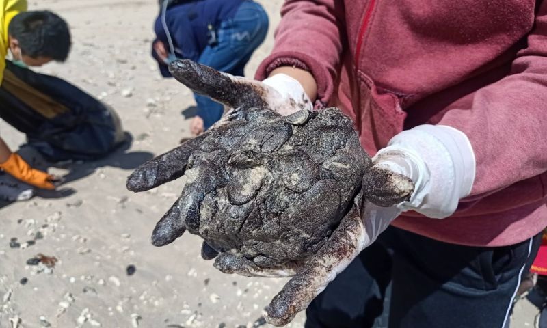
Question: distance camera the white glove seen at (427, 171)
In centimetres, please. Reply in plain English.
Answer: Roughly 54.4cm from the viewpoint.

